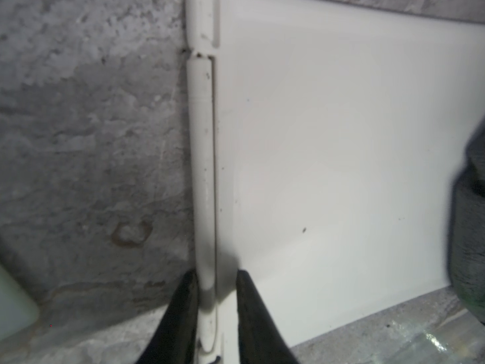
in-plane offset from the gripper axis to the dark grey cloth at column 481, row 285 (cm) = 15.5 to the right / 3.3 down
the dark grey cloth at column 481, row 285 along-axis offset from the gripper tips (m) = 0.023
